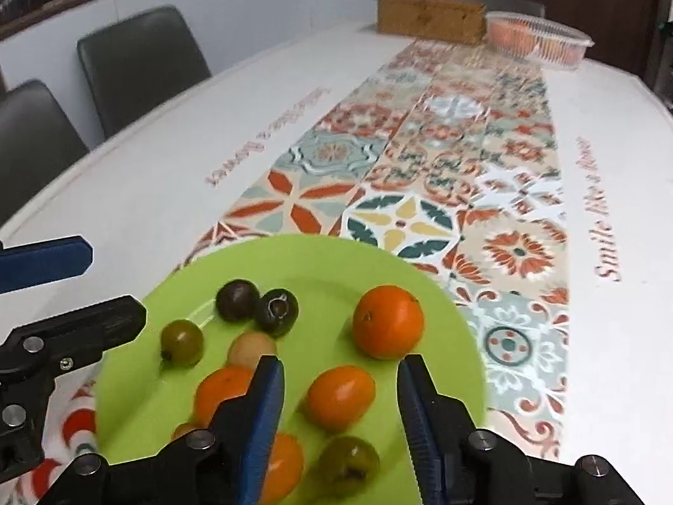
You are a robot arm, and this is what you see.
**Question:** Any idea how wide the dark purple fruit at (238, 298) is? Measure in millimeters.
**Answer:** 27 mm

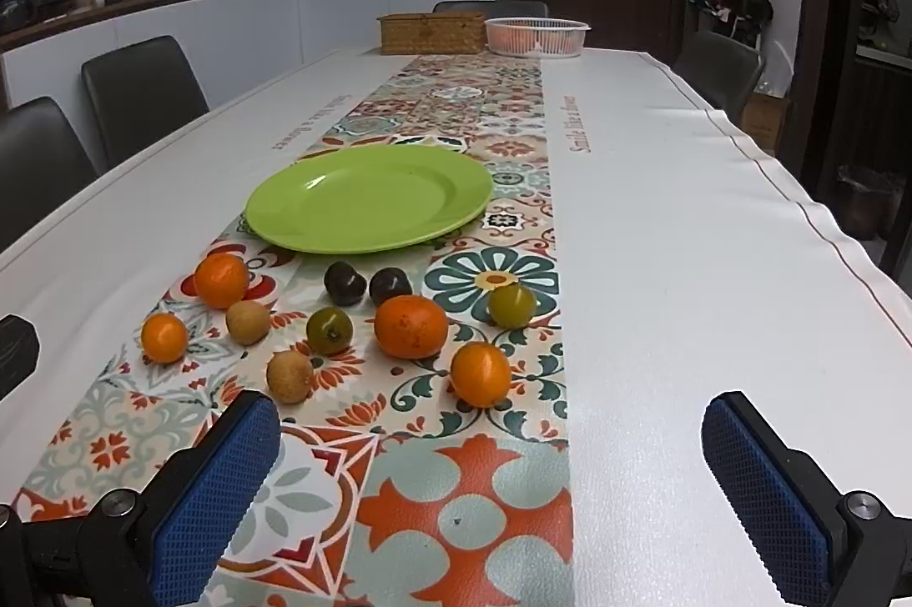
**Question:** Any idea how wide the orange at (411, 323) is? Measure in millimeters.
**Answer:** 40 mm

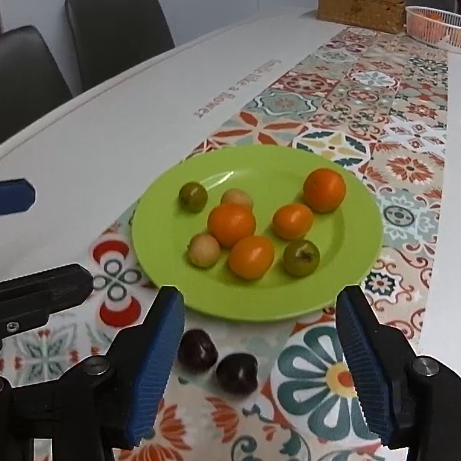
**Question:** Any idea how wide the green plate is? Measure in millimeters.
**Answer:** 214 mm

